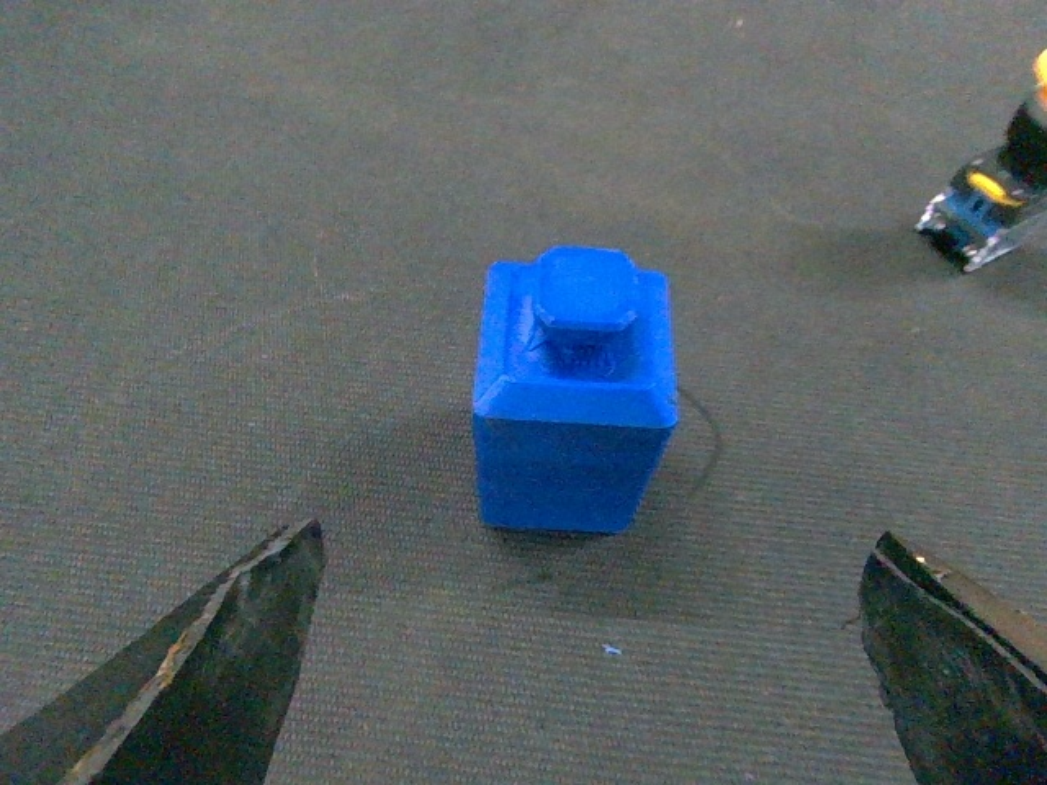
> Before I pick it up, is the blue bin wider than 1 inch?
Yes.
